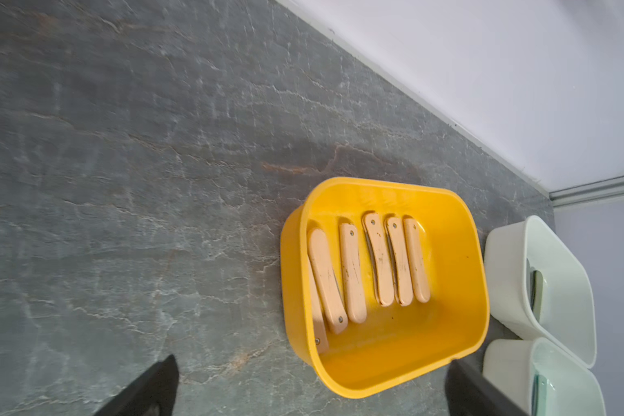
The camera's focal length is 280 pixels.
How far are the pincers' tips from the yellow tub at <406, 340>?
266 millimetres

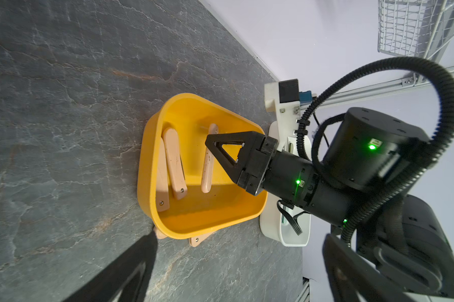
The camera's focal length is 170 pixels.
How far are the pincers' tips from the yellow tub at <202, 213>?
190 millimetres

